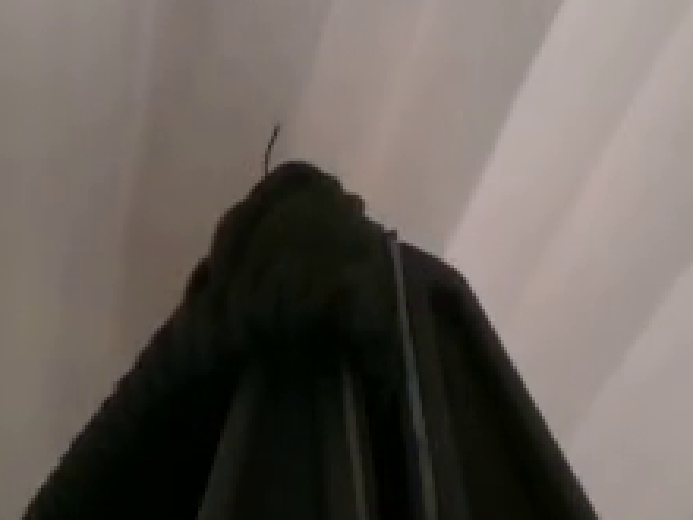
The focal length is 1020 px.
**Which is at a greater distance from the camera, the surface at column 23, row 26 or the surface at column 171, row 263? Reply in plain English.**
The surface at column 171, row 263, it's more distant.

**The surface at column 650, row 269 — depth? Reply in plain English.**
The camera is 850 mm from the surface at column 650, row 269.

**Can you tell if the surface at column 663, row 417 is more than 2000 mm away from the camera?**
No.

